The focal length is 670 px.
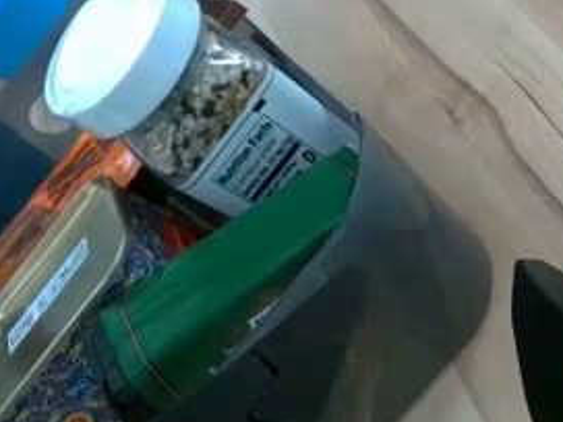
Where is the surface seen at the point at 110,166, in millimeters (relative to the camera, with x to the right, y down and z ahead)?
(-54, -15, 228)

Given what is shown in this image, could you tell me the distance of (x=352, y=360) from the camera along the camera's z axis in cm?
8.0

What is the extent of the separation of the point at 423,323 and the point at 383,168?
0.157 ft

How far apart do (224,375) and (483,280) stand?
13.8cm

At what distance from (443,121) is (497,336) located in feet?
0.272

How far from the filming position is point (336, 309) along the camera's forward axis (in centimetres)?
8.6

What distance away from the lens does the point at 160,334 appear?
0.517 feet

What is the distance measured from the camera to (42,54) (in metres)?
0.288

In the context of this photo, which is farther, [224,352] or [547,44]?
[547,44]

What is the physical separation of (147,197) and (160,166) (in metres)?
0.027

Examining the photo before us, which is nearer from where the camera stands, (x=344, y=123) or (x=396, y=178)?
(x=396, y=178)

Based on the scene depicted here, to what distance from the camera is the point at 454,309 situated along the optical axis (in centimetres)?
18.2

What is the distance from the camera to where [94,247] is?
191mm

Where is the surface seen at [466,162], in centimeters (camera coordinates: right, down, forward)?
(6.3, -1.6, 22.1)

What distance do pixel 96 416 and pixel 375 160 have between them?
0.091m

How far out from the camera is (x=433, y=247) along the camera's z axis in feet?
0.550

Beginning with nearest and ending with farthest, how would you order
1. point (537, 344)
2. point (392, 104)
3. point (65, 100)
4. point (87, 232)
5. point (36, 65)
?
point (537, 344) → point (65, 100) → point (87, 232) → point (392, 104) → point (36, 65)

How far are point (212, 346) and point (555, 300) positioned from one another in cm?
9.0

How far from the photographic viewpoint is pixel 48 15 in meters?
0.501

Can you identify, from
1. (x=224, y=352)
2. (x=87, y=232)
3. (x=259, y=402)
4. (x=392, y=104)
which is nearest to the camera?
(x=259, y=402)

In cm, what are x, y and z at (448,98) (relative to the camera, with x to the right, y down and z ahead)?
(6.1, -4.1, 23.8)

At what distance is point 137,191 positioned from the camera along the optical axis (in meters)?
0.210

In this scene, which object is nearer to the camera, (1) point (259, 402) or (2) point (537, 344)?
(1) point (259, 402)
